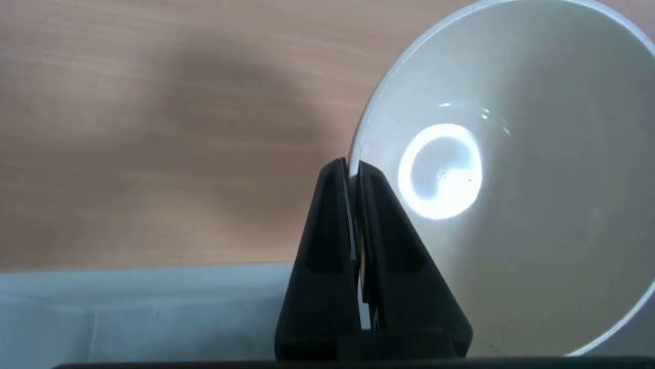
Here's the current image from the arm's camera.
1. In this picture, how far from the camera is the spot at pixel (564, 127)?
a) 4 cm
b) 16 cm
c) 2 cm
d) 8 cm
b) 16 cm
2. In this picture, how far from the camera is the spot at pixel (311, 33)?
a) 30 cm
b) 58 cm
a) 30 cm
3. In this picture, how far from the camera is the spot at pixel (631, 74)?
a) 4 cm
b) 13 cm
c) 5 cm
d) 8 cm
b) 13 cm
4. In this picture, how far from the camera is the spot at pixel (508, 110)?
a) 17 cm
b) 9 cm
a) 17 cm
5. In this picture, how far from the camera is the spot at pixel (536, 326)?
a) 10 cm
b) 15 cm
b) 15 cm
